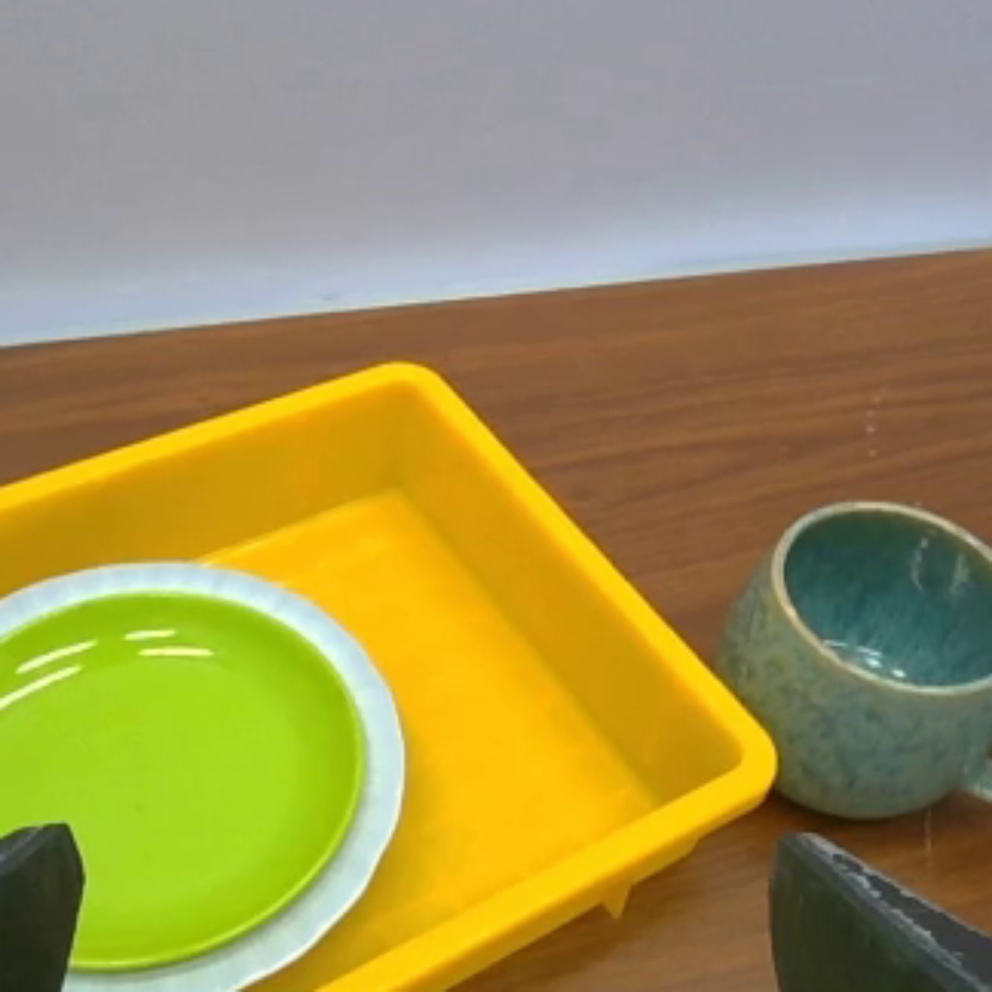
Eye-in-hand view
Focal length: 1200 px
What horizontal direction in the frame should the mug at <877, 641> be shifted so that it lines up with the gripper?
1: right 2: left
2: left
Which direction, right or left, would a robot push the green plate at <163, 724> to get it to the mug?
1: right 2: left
1: right
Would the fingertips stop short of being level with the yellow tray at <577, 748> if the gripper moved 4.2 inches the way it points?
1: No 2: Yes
2: Yes
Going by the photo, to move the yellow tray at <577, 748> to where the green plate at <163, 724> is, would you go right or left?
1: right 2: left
2: left
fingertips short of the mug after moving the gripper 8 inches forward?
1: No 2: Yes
2: Yes
